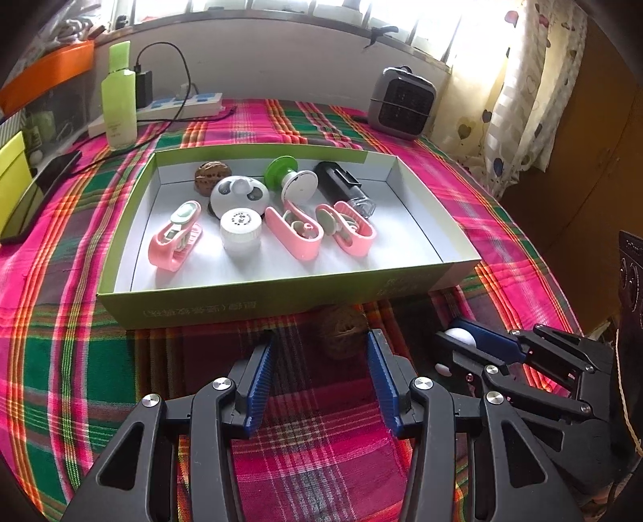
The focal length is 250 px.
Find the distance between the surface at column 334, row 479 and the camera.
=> 0.088 m
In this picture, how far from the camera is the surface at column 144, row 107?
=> 0.263 m
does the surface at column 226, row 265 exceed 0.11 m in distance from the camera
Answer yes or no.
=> yes
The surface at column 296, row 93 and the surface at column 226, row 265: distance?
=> 0.539 m
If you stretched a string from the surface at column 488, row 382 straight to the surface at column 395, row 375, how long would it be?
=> 0.057 m
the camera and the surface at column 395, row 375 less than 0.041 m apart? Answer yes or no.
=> no
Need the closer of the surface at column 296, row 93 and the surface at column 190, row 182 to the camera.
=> the surface at column 190, row 182
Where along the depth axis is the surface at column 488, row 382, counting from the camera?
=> 0.091 m
